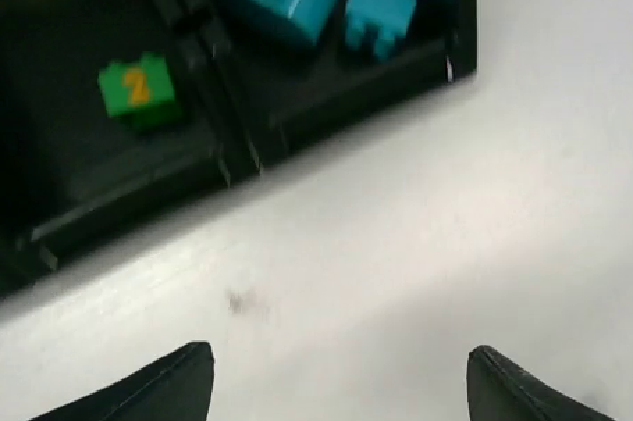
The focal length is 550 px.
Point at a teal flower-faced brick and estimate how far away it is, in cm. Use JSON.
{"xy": [381, 7], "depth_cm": 25.6}
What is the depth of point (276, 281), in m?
0.291
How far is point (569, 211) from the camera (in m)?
0.307
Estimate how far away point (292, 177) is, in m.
0.290
